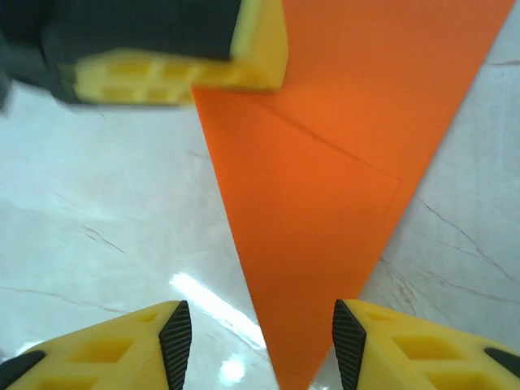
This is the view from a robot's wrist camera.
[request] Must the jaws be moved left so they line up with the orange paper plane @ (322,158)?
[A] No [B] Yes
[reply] [A] No
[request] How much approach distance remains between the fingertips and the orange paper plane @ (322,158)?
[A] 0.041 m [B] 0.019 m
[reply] [A] 0.041 m
